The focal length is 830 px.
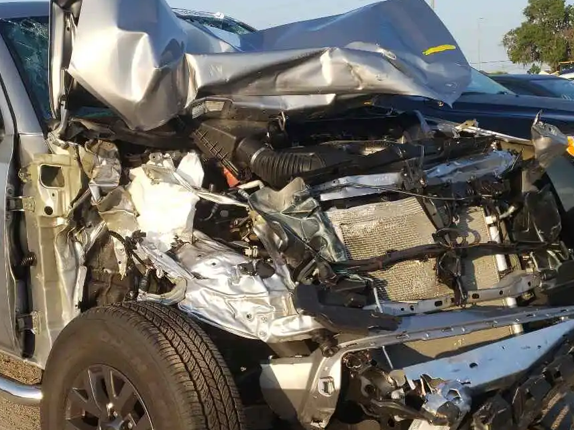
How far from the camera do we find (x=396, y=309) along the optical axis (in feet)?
10.2

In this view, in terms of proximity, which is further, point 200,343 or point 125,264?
point 125,264

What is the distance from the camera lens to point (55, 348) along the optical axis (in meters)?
3.00

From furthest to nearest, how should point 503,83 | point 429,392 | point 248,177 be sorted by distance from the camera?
point 503,83
point 248,177
point 429,392

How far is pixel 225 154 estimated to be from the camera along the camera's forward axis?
3198mm

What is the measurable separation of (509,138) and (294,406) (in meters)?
1.65

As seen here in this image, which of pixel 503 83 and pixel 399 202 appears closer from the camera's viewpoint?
pixel 399 202

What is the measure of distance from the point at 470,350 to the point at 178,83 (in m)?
1.46

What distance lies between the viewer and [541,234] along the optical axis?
365 cm

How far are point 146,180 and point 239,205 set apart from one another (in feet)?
1.27

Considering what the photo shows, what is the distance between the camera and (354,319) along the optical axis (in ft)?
8.70

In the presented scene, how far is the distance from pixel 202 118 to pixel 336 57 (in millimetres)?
602

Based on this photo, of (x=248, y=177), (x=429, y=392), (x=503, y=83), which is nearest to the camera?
(x=429, y=392)

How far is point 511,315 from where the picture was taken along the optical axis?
3.17 m

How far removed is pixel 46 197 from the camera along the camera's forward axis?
10.6 ft

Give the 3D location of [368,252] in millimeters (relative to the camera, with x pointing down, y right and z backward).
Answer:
(145, 305, -3220)

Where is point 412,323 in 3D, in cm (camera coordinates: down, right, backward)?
(38, 44, -297)

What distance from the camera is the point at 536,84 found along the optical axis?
30.4ft

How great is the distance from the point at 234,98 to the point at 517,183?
1.29 m

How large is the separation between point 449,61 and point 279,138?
949mm

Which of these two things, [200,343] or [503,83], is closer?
[200,343]

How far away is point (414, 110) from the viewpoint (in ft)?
14.1

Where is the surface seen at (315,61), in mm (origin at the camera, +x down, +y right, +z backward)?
(-622, 111, -3464)
